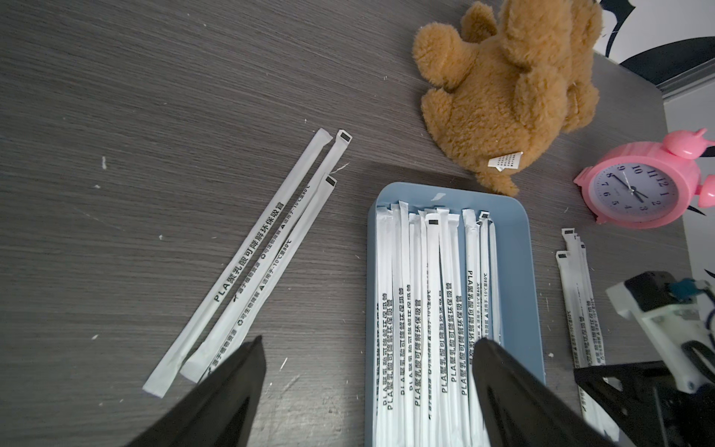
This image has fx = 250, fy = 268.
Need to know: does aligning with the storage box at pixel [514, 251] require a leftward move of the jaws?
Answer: no
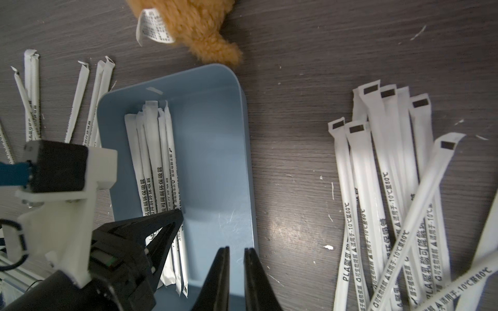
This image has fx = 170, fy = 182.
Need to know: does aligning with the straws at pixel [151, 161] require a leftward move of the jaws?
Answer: yes
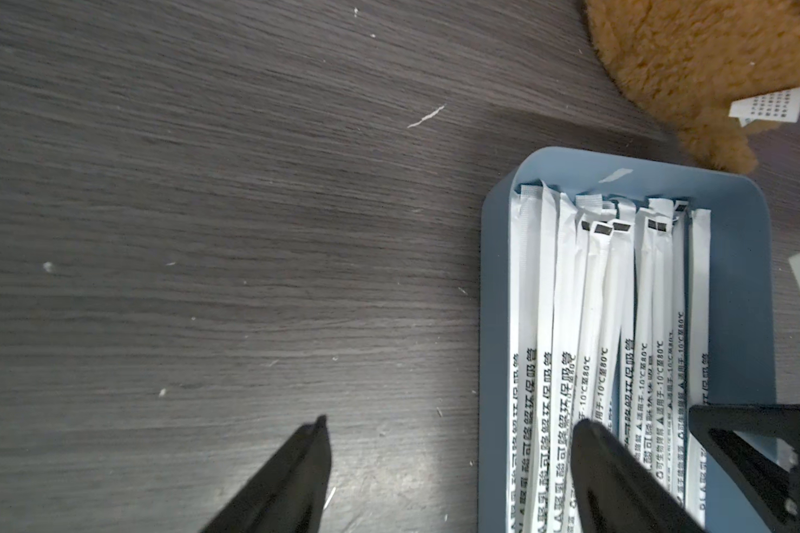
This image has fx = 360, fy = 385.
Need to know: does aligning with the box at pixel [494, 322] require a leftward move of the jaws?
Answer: no
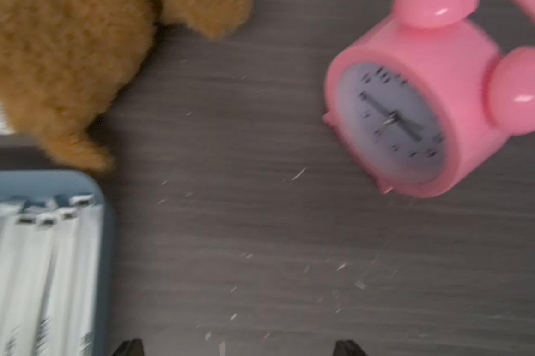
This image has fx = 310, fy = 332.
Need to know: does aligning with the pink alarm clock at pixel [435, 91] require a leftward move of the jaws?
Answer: no
